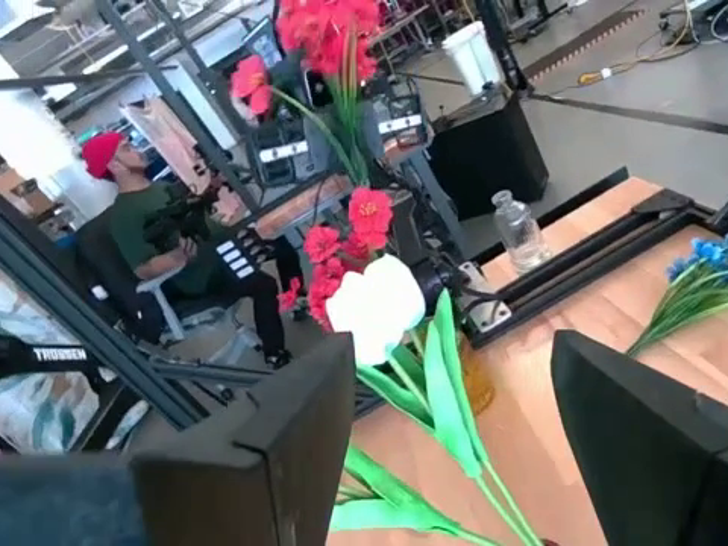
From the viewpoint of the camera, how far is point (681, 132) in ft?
8.155

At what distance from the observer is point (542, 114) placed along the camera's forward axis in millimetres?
3773

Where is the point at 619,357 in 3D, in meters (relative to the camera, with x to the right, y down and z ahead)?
(0.046, 0.015, 0.086)

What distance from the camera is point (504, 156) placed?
105.58 inches

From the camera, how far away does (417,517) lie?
0.273 m

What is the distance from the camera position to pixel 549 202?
2.636m

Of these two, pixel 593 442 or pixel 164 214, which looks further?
pixel 164 214

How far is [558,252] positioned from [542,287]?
0.281 feet

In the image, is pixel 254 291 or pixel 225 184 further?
pixel 254 291

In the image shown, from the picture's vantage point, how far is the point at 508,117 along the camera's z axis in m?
2.593

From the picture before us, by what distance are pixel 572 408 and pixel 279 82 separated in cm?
42.9

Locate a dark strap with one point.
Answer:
(31, 357)

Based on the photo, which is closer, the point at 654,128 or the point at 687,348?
the point at 687,348

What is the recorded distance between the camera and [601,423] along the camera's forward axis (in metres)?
0.079

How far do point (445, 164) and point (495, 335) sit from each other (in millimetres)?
2325

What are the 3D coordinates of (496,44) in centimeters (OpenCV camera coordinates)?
(121.0, -207.8, 435.3)

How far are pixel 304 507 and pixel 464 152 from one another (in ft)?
9.391

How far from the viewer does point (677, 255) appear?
61.1 cm
